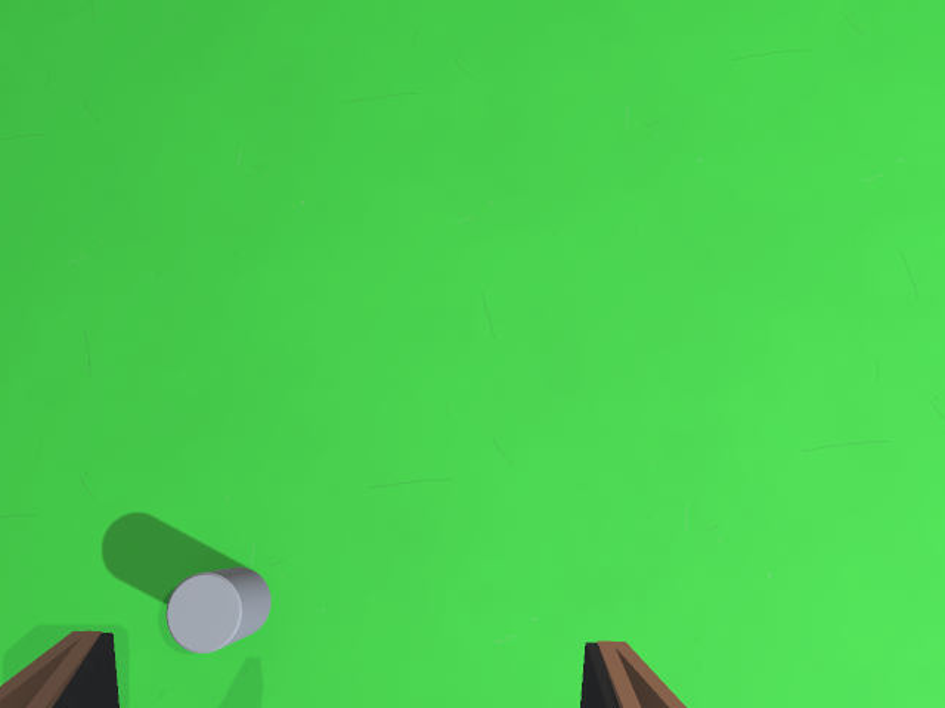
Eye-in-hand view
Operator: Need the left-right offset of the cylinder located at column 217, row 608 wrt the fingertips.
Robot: 6.9cm to the left
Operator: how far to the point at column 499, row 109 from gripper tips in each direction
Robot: 4.5cm to the right, then 7.9cm up, then 32.4cm forward
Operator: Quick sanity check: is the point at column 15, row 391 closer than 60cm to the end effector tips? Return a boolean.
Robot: true
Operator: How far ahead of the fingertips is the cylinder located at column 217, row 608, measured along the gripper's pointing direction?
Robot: 18.8cm
